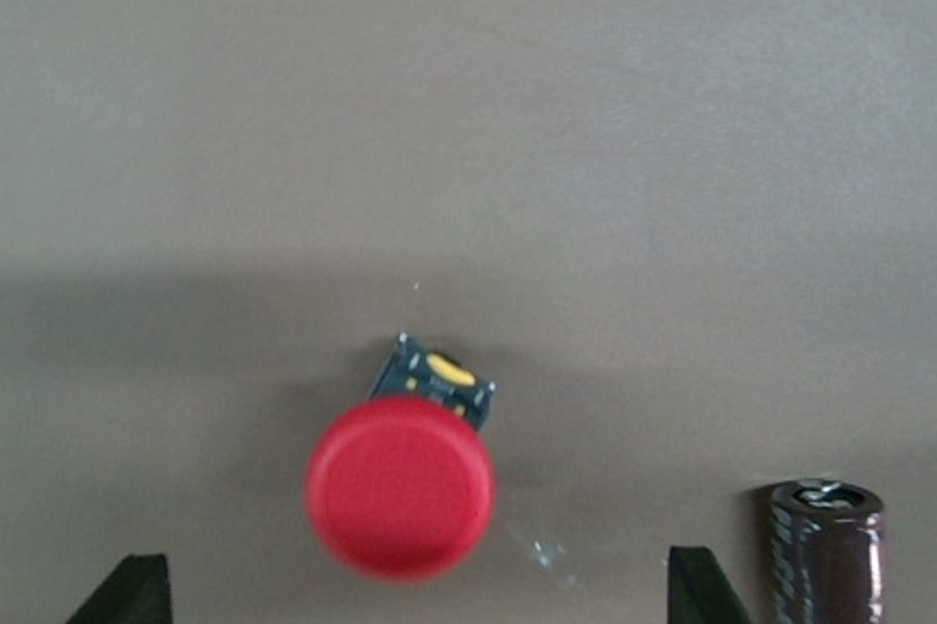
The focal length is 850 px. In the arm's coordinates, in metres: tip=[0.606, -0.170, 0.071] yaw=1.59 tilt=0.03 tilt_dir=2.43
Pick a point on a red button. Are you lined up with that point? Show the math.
Red button: at (398, 485)
Where the gripper would land: (426, 538)
Offset right in the picture ≈ -0.005 m
Offset up in the picture ≈ 0.012 m
Picture right, in the arm's axes = (cos(yaw), sin(yaw)) = (cos(1.59), sin(1.59)) = (-0.019, 1.000)
Picture up, in the arm's axes = (-sin(yaw), cos(yaw)) = (-1.000, -0.019)
Move = offset right × picture right + offset up × picture up = -0.005 × (-0.019, 1.000) + 0.012 × (-1.000, -0.019) = (-0.012, -0.005) m
New position = tip + move = (0.606, -0.170) + (-0.012, -0.005) = (0.594, -0.175) m
Distance to move = √((-0.012)² + (-0.005)²) = 0.013 m
Lined up (within 0.02 m)? 0.013 < 0.02, so yes
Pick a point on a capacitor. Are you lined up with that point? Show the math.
Capacitor: at (827, 568)
Where the gripper would land: (426, 538)
Offset right in the picture ≈ 0.109 m
Offset up in the picture ≈ -0.033 m
Picture right, in the arm's axes = (cos(yaw), sin(yaw)) = (cos(1.59), sin(1.59)) = (-0.019, 1.000)
Picture up, in the arm's axes = (-sin(yaw), cos(yaw)) = (-1.000, -0.019)
Move = offset right × picture right + offset up × picture up = 0.109 × (-0.019, 1.000) + (-0.033) × (-1.000, -0.019) = (0.031, 0.110) m
New position = tip + move = (0.606, -0.170) + (0.031, 0.110) = (0.637, -0.060) m
Distance to move = √(0.031² + 0.110²) = 0.114 m
Lined up (within 0.02 m)? 0.114 ≥ 0.02, so no
